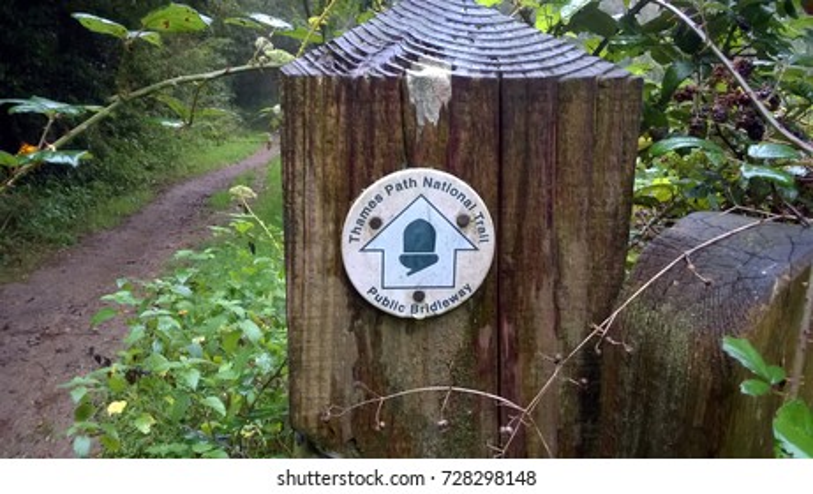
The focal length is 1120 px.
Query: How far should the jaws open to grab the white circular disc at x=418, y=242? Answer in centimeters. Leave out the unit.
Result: 7.7
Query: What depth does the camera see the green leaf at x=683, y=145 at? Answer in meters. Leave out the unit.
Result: 0.648
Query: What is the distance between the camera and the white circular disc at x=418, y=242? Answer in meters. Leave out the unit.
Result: 0.581
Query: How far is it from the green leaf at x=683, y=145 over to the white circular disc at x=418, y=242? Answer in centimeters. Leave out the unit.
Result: 17.6
